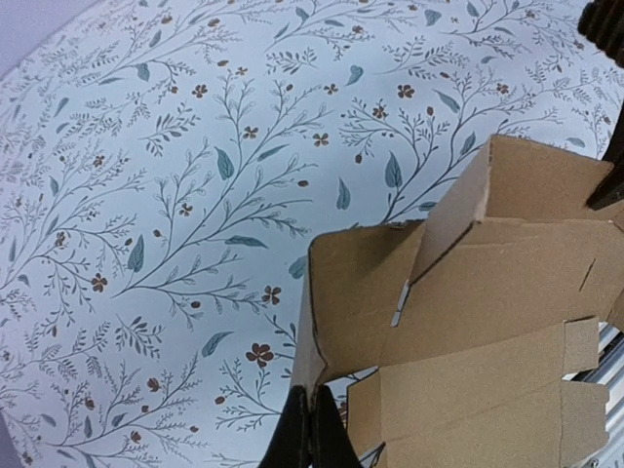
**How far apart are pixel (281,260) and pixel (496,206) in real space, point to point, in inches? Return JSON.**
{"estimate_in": 6}

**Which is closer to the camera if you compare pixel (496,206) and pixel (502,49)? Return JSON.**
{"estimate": "pixel (496,206)"}

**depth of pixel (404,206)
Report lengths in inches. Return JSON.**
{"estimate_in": 10}

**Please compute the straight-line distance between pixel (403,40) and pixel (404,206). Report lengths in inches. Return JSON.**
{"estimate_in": 7}

